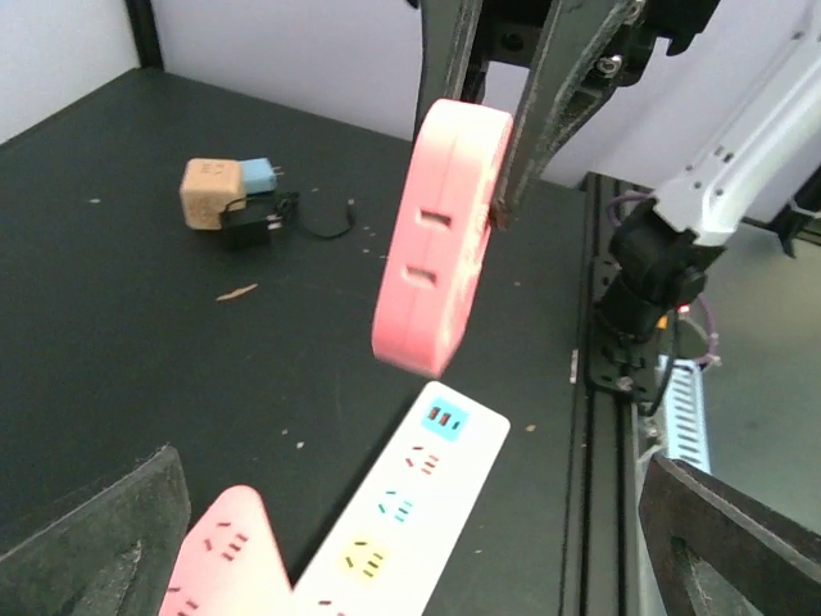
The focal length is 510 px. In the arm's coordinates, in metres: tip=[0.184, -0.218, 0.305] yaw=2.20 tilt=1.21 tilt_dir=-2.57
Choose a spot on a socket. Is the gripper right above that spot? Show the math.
Socket: pixel (408, 498)
Spot straight below the gripper: below the picture
Error right in the picture ≈ 0.032 m
Error up in the picture ≈ 0.112 m
Picture right, in the arm's axes = (cos(yaw), sin(yaw)) = (cos(2.20), sin(2.20)) = (-0.589, 0.808)
Picture up, in the arm's axes = (-sin(yaw), cos(yaw)) = (-0.808, -0.589)
Move = error right × picture right + error up × picture up = 0.032 × (-0.589, 0.808) + 0.112 × (-0.808, -0.589) = (-0.109, -0.040) m
Goal = tip + move = (0.184, -0.218) + (-0.109, -0.040) = (0.075, -0.258) m
Length of the move = √((-0.109)² + (-0.040)²) = 0.116 m
Lined up (within 0.02 m)? 0.116 ≥ 0.02, so no
